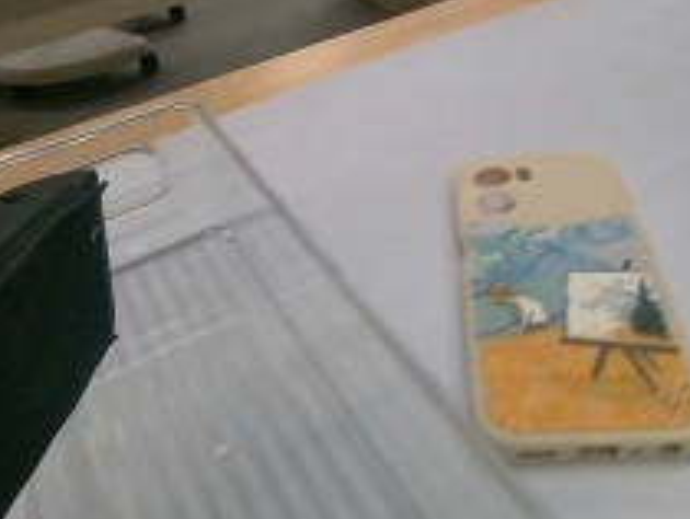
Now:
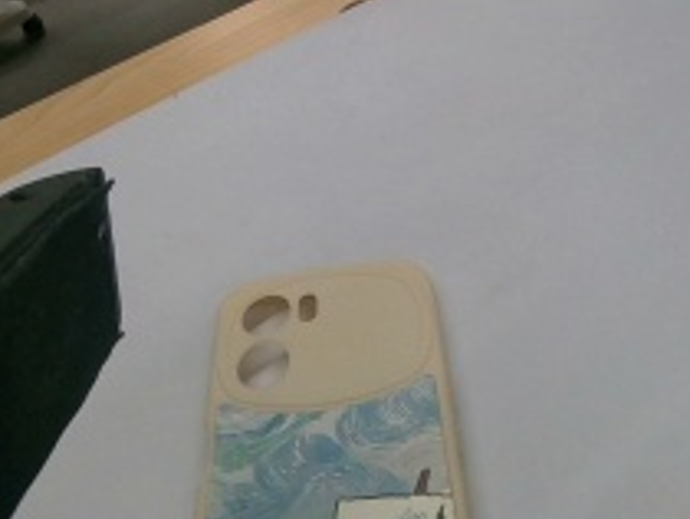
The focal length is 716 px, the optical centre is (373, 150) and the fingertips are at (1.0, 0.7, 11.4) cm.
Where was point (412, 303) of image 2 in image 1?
[601, 176]
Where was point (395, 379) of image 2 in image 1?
[598, 212]
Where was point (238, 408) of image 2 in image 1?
[483, 224]
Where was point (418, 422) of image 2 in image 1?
[618, 236]
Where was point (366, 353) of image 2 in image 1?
[573, 199]
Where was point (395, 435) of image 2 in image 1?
[603, 241]
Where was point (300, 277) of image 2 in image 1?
[514, 158]
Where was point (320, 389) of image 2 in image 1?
[543, 216]
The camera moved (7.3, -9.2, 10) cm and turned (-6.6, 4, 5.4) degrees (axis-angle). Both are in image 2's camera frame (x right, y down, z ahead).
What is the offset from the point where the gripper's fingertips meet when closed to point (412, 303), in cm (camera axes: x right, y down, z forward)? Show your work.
In image 1: (601, 176)
Lens distortion: small
With the camera's turn undone = (601, 176) rotated by (6.6, -4, -5.4) degrees = (545, 75)
Parallax in y = 75 - 303 = -228 px
Pixels from centre = 75 - 150 = -75 px
Depth = (focal length × move down - pixels from centre × move ahead) / parallax = (716 × (-9.2) - (-75) × 10) / (-228) = (-6587.2 - (-750)) / (-228) = -5837.2 / (-228) = 25.6 cm
Right of the camera = (x - centre x) × depth / focal length = (412 - 373) × 25.6 / 716 = 1.4 cm
Down from the camera = (y - centre y) × depth / focal length = (303 - 150) × 25.6 / 716 = 5.5 cm
From the fingertips = (right, down, depth) - fingertips = (1.4, 5.5, 25.6) - (1.0, 0.7, 11.4) = (0.4, 4.8, 14.2) cm
Would closing now pinch that exact spot? no
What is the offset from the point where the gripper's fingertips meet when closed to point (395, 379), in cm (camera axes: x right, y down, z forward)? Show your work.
In image 1: (598, 212)
Lens distortion: small
With the camera's turn undone = (598, 212) rotated by (6.6, -4, -5.4) degrees = (545, 110)
Parallax in y = 110 - 379 = -269 px
Pixels from centre = 110 - 150 = -40 px
Depth = (focal length × move down - pixels from centre × move ahead) / parallax = (716 × (-9.2) - (-40) × 10) / (-269) = (-6587.2 - (-400)) / (-269) = -6187.2 / (-269) = 23.0 cm
Right of the camera = (x - centre x) × depth / focal length = (395 - 373) × 23.0 / 716 = 0.7 cm
Down from the camera = (y - centre y) × depth / focal length = (379 - 150) × 23.0 / 716 = 7.4 cm
From the fingertips = (right, down, depth) - fingertips = (0.7, 7.4, 23.0) - (1.0, 0.7, 11.4) = (-0.3, 6.7, 11.6) cm
Would closing now pinch that exact spot? no
